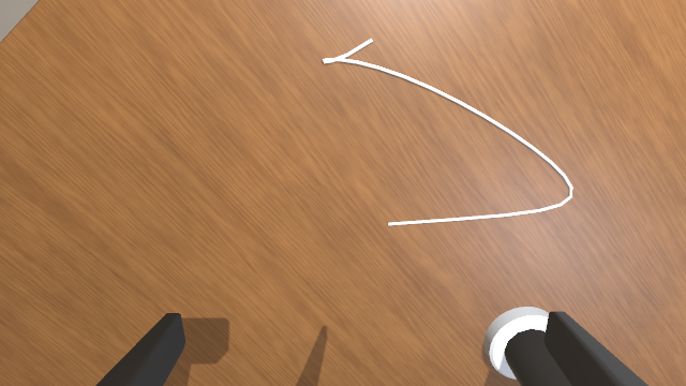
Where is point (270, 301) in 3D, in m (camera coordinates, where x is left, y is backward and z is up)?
(0.083, -0.442, -0.125)

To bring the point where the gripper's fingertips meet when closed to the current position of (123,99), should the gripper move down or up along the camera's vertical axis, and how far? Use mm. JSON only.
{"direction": "up", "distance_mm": 131}

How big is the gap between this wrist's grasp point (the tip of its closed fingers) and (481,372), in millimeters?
436

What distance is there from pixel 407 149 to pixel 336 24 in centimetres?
13.8

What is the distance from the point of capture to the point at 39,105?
0.37m

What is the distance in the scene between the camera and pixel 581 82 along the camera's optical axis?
1.228 feet

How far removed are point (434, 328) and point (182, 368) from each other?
0.31 m

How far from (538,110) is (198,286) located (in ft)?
1.33

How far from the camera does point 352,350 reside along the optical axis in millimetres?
464

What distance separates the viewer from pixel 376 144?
1.277 feet

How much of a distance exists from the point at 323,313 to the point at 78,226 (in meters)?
0.28

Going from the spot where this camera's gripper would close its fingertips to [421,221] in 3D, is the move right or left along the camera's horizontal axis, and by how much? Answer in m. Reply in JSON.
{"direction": "right", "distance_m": 0.078}

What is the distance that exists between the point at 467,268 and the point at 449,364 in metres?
0.13

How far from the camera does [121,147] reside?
0.39 metres

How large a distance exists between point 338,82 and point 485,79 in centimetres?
14.2

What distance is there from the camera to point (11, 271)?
42.4 cm

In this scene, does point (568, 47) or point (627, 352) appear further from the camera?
point (627, 352)

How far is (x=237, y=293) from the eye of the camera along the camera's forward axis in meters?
0.44

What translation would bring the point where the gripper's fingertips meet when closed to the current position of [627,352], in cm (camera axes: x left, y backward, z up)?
(-34.2, -35.5, -15.4)

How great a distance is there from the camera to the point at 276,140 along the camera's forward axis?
0.39m

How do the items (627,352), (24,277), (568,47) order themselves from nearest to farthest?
(568,47)
(24,277)
(627,352)

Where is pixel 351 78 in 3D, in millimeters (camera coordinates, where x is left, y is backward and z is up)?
(-8, -370, 109)

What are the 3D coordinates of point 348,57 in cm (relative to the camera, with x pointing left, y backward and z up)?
(-0.6, -36.4, 12.8)

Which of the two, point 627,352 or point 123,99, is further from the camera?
point 627,352

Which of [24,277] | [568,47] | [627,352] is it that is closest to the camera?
[568,47]

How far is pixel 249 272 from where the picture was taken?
1.411 feet

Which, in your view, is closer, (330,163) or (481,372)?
(330,163)
